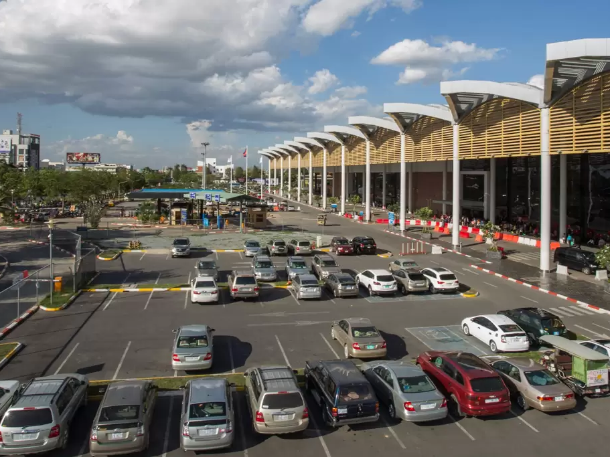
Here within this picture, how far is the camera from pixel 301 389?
1437 centimetres

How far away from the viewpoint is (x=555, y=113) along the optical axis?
108 ft

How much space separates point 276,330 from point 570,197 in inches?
1739

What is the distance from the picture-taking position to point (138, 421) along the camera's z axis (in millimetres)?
10975

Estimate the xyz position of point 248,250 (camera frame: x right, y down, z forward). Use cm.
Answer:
(-399, 158, 3885)

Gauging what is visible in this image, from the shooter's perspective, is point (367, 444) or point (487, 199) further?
point (487, 199)

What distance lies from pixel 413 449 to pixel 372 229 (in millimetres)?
47781

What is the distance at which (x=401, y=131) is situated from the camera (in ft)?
178

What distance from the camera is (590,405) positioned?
45.2 feet

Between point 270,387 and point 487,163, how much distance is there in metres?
55.3

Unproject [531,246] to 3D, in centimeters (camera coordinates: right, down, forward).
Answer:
(1891, 151, 4424)

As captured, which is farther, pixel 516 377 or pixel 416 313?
pixel 416 313

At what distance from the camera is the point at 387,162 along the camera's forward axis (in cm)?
6064

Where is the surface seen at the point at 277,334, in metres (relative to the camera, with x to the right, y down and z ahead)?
(-1.00, 3.92, 19.97)

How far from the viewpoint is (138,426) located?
10.9m

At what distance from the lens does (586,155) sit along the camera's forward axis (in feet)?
165

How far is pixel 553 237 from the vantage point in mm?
46981

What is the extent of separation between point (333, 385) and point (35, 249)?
37857 millimetres

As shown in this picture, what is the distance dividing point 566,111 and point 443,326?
18.7 meters

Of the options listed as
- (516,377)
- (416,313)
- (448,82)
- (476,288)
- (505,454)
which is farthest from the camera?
(448,82)

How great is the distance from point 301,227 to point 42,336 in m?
41.5

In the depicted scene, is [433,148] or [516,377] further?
[433,148]

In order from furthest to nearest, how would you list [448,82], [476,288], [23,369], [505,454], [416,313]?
[448,82] > [476,288] > [416,313] > [23,369] > [505,454]
